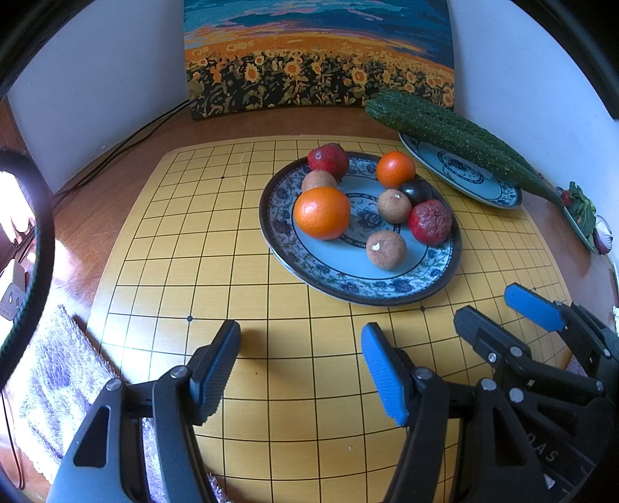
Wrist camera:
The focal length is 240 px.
In camera coordinates, the wrinkled red fruit at <430, 223> has a depth of 0.135 m.
From the viewpoint of this photo, the fruit plate at <448, 267> is 0.132 m away.
The distance between the lens and the yellow grid board at <193, 248> is 0.156 m.
Relative to the camera, the point at <383, 396> sits at a depth of 0.080 m.
In camera coordinates, the point at <203, 118> has a depth of 0.302 m.
The real-world distance between the yellow grid board at <193, 248> and the fruit plate at <448, 267> is approximately 0.174 m.
